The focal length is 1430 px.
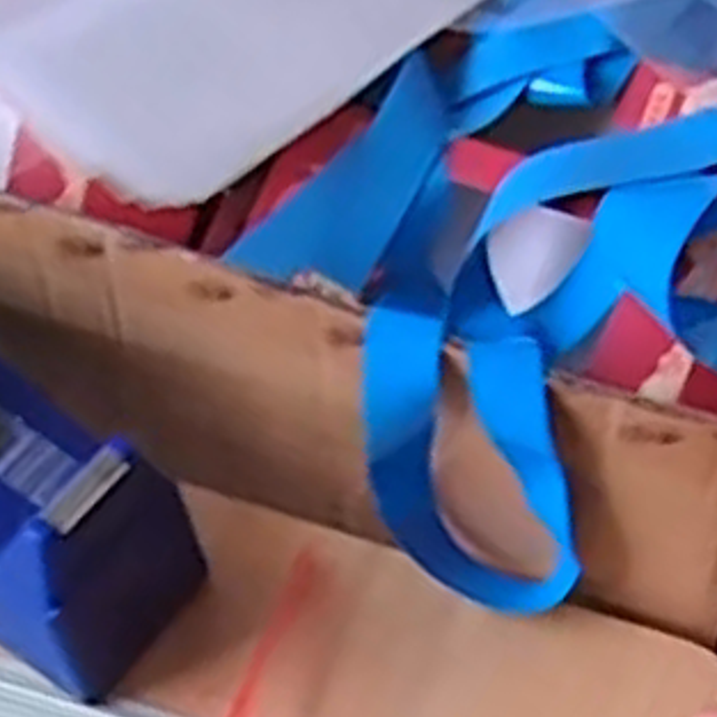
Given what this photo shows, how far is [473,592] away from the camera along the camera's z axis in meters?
0.531

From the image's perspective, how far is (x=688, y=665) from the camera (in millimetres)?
515

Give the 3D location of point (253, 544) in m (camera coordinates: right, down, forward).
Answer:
(-0.042, 0.074, 0.567)

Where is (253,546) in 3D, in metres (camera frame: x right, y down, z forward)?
(-0.042, 0.075, 0.566)

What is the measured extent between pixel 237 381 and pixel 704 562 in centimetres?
18.6

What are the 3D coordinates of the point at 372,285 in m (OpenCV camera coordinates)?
(0.005, -0.027, 0.541)

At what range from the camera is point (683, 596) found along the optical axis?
526 mm

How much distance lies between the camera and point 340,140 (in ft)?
1.858

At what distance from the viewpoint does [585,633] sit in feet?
1.723

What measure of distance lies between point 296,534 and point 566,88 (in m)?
0.204

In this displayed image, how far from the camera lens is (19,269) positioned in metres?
0.556

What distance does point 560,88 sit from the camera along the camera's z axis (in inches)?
22.18

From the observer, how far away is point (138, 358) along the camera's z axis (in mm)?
566

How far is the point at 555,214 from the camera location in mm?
533
